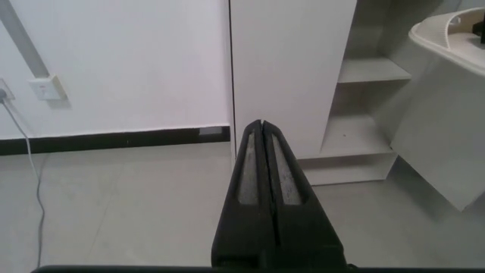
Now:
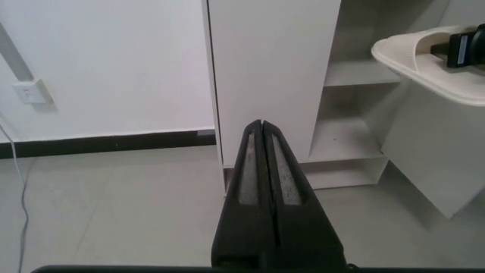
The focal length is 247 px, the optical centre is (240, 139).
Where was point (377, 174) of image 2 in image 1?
[386, 170]
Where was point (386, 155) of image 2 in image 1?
[395, 150]
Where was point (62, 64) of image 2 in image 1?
[77, 61]
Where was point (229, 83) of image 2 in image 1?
[246, 79]
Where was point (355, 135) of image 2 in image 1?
[364, 131]
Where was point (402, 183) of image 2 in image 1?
[409, 179]
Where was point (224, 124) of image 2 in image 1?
[239, 119]
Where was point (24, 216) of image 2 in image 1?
[40, 210]
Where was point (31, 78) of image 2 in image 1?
[47, 75]
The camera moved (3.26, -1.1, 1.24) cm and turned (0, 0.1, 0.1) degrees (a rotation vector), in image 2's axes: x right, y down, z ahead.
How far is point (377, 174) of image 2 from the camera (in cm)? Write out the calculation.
Same point in image 1: (386, 170)
Lens distortion: small
With the camera's turn undone = (386, 170) rotated by (0, -0.1, -0.1) degrees = (385, 170)
Parallax in x = 385 − 377 = 8 px, too small to triangulate
Depth by eye ≈ 74.3 cm
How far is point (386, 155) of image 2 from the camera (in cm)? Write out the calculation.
Same point in image 1: (395, 150)
Lens distortion: small
With the camera's turn undone = (395, 150) rotated by (0, -0.1, -0.1) degrees = (394, 150)
Parallax in x = 394 − 386 = 8 px, too small to triangulate
Depth by eye ≈ 65.2 cm
